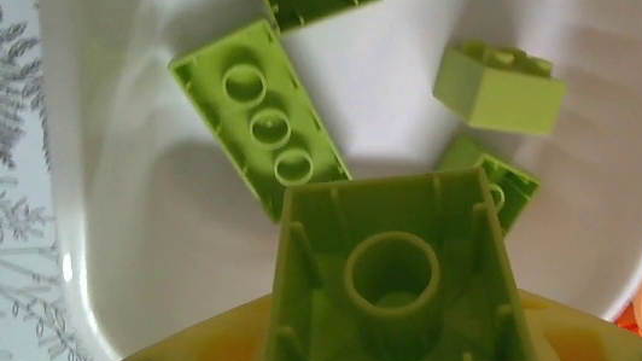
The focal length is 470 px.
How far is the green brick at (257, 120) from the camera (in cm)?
14.7
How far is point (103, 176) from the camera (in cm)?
10.8
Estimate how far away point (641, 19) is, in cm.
15.8
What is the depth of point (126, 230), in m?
0.121
